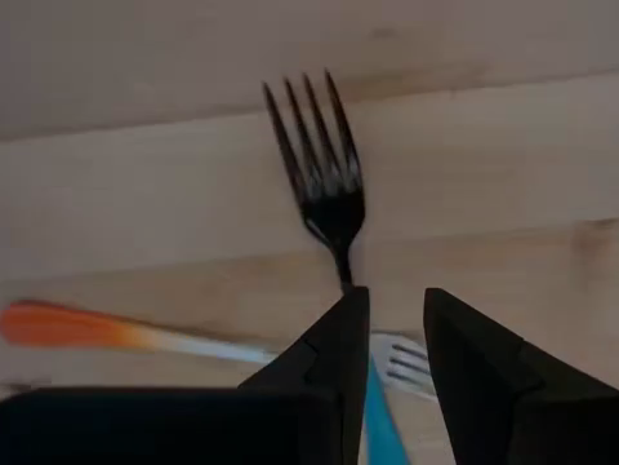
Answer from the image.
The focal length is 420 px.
Lining up the fingers on the dark fork at (325, 173) means moving them 23 mm to the left and 28 mm up.
Looking down the gripper's axis, the fingertips are behind the dark fork at (325, 173) by 40 mm.
